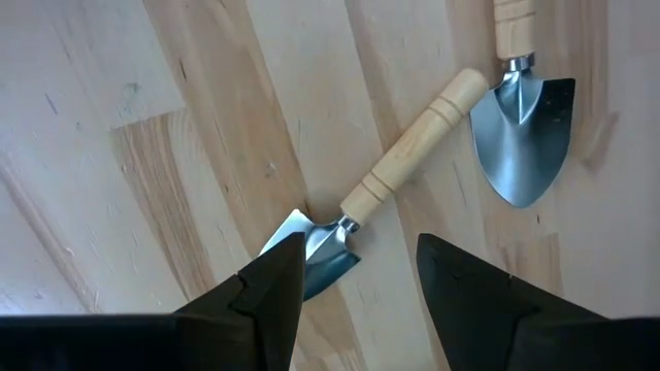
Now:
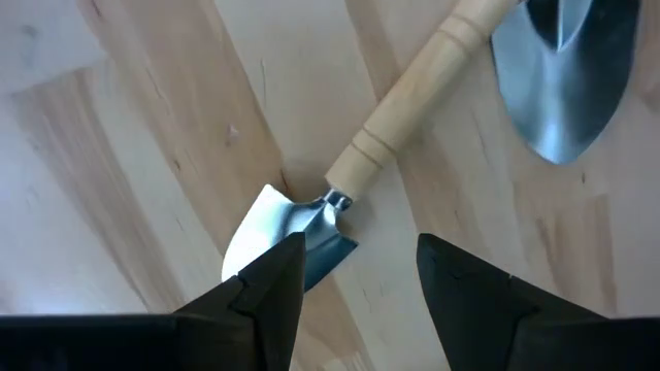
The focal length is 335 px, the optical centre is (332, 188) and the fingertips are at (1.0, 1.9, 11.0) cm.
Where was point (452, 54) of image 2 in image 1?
[439, 124]
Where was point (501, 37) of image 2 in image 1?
[476, 112]
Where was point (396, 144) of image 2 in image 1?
[395, 186]
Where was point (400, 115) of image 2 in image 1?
[399, 165]
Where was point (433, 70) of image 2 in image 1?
[425, 135]
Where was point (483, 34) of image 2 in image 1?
[462, 113]
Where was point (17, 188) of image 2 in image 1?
[103, 201]
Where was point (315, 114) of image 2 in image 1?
[335, 158]
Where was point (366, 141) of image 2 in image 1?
[372, 182]
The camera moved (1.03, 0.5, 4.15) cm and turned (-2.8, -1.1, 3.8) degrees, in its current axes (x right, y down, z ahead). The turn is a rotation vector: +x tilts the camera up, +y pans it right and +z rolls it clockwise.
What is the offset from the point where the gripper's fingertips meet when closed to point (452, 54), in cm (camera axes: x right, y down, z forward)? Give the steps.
Same point in image 1: (439, 124)
Lens distortion: small
Without the rotation = (439, 124) rotated by (2.8, 1.1, -3.8) degrees = (442, 99)
Shift in y = 99 − 54 = 45 px
Pixels from centre = 99 − 188 = -89 px
Depth = (focal length × move down − pixels from centre × move ahead) / shift = (335 × 0.5 − (-89) × 4.15) / 45 = (167.5 − (-369.35)) / 45 = 536.85 / 45 = 11.9 cm
Right of the camera = (x − centre x) × depth / focal length = (452 − 332) × 11.9 / 335 = 4.3 cm
Down from the camera = (y − centre y) × depth / focal length = (54 − 188) × 11.9 / 335 = -4.8 cm
Offset = (right, down, depth) − fingertips = (4.3, -4.8, 11.9) − (1.0, 1.9, 11.0) = (3.3, -6.7, 0.9) cm
Between the fingers? no
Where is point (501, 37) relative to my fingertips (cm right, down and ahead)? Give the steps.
Same point in image 1: (476, 112)
Lens distortion: small
Without the rotation = (476, 112) rotated by (2.8, 1.1, -3.8) degrees = (480, 84)
Shift in y = 84 − 37 = 47 px
Pixels from centre = 84 − 188 = -104 px
Depth = (focal length × move down − pixels from centre × move ahead) / shift = (335 × 0.5 − (-104) × 4.15) / 47 = (167.5 − (-431.6)) / 47 = 599.1 / 47 = 12.7 cm
Right of the camera = (x − centre x) × depth / focal length = (501 − 332) × 12.7 / 335 = 6.4 cm
Down from the camera = (y − centre y) × depth / focal length = (37 − 188) × 12.7 / 335 = -5.7 cm
Offset = (right, down, depth) − fingertips = (6.4, -5.7, 12.7) − (1.0, 1.9, 11.0) = (5.4, -7.6, 1.7) cm
Between the fingers? no
